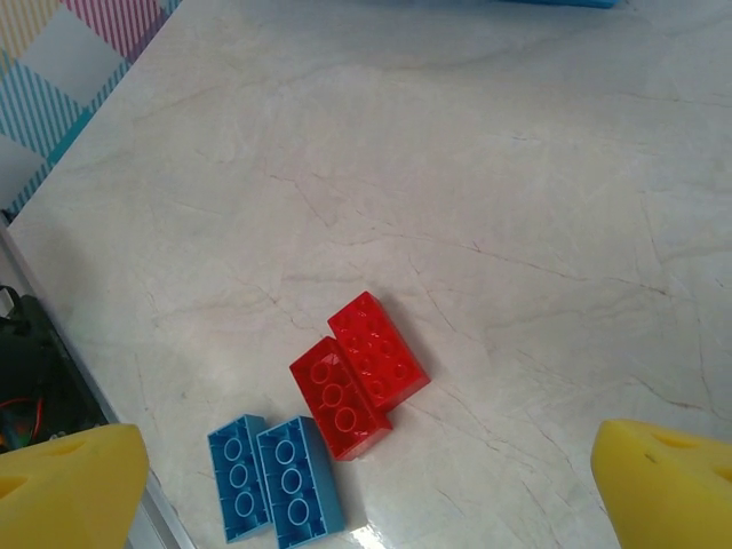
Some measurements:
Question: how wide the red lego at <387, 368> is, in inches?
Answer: around 1.3 in

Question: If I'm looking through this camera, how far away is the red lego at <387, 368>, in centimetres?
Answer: around 25.0 cm

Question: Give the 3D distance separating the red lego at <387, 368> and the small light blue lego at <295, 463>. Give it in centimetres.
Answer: around 7.5 cm

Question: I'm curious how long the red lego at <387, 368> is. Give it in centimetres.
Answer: around 6.5 cm

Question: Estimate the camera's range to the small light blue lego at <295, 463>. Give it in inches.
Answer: around 10.0 in

